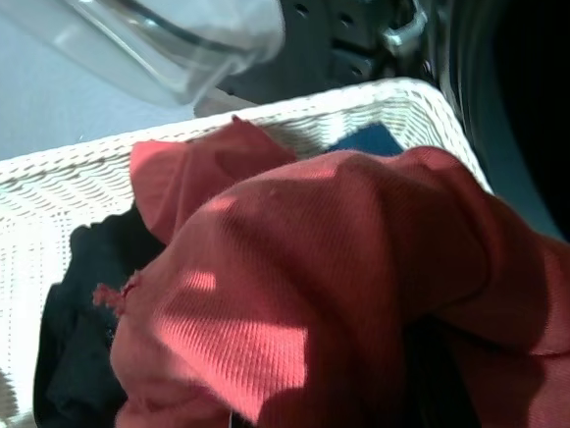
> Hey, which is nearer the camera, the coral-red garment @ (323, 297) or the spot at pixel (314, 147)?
the coral-red garment @ (323, 297)
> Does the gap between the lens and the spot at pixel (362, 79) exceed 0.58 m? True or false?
false
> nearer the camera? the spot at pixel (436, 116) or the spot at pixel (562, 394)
the spot at pixel (562, 394)
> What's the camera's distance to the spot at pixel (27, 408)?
0.307 m
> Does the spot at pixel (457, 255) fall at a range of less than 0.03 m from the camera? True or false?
false
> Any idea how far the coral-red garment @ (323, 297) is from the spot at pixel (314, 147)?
0.239 m
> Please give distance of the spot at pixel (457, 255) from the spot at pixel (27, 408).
0.360 m
